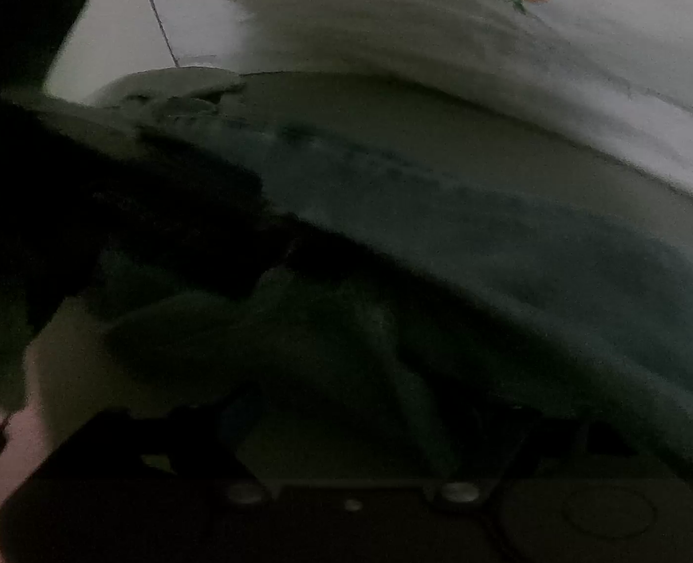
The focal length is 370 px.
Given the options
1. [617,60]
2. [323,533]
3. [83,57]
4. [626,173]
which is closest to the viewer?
[323,533]

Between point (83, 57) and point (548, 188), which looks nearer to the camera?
point (548, 188)

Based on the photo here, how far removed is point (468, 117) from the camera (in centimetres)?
32.9

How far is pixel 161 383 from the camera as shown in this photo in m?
0.180

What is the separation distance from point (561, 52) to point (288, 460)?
1.122ft

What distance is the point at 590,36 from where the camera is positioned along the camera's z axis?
0.628 ft

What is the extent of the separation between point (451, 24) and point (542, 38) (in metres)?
0.083

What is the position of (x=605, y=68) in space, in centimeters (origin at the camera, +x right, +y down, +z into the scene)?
(20.6, -17.6, 20.3)

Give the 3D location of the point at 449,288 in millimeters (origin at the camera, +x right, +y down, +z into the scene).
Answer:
(62, 4, 215)

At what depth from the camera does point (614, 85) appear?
0.207 m

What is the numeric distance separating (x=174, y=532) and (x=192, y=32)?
63.1cm

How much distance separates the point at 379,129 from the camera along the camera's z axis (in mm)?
338

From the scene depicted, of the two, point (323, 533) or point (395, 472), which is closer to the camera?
point (323, 533)

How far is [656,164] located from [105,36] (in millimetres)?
863

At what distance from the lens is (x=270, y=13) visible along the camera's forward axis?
1.174ft

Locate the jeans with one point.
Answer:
[495,230]

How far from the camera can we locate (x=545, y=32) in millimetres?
214

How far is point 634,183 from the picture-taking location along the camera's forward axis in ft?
0.844
